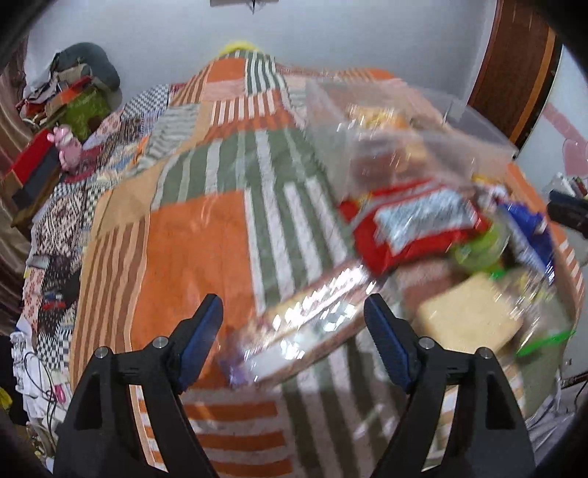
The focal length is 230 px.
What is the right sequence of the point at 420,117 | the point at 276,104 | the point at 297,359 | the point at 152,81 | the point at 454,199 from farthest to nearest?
the point at 152,81 → the point at 276,104 → the point at 420,117 → the point at 454,199 → the point at 297,359

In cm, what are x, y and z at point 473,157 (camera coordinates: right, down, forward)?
(19.2, -8.6, 17.6)

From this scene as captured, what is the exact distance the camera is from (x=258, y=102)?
464 millimetres

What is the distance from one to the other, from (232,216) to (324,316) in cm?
12.6

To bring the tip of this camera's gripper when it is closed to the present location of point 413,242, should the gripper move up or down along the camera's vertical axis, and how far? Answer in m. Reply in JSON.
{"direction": "up", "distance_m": 0.032}

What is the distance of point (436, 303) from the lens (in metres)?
0.11

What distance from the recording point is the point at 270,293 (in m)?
0.17

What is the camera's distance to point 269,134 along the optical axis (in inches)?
11.25

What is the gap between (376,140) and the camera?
155mm

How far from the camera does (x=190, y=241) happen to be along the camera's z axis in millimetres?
195

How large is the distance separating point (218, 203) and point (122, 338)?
16.1 centimetres

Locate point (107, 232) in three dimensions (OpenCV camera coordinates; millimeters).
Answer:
(-246, -6, 221)

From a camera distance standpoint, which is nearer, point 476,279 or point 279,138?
point 476,279

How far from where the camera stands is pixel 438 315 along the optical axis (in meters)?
0.10

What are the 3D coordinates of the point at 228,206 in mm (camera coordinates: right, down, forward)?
(-66, -30, 214)

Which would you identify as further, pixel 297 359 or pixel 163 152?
pixel 163 152

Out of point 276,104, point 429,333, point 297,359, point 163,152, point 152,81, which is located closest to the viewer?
point 429,333

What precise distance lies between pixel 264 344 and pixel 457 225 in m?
0.17

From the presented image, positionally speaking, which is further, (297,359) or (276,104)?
(276,104)

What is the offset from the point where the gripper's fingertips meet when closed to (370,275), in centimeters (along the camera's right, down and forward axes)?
(5.1, -0.9, 1.6)

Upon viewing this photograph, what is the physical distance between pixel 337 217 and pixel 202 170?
0.17 m

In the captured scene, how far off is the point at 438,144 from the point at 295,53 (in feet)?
4.94

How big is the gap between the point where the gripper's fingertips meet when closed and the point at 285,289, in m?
0.04

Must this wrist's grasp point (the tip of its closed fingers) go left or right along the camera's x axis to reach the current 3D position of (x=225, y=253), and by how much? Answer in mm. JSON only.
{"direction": "left", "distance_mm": 59}

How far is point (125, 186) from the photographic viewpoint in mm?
257

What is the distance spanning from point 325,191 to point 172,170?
195 mm

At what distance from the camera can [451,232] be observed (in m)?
0.15
